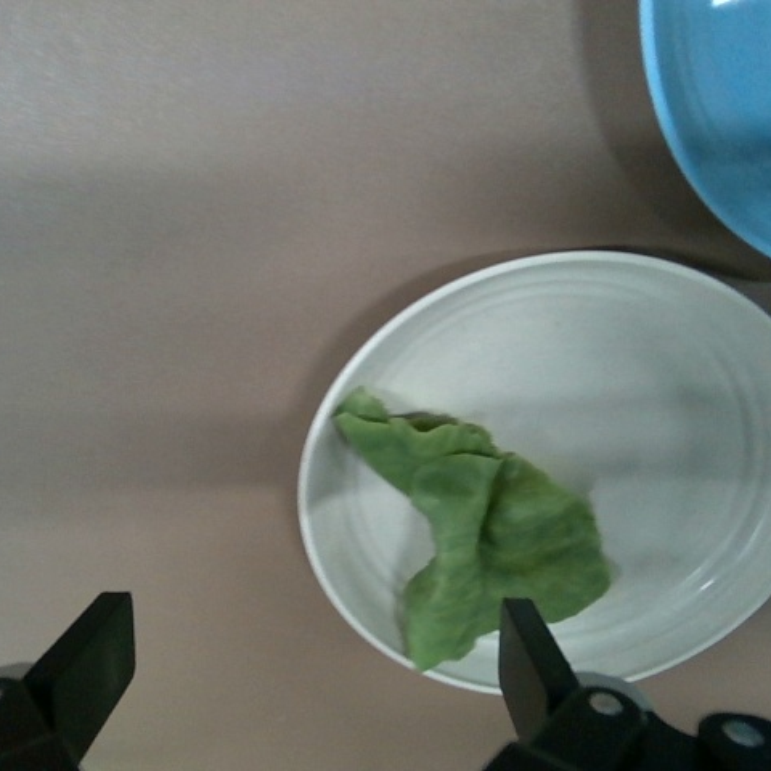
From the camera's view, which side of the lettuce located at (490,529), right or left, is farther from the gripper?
right

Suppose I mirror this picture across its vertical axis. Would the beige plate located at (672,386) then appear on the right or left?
left

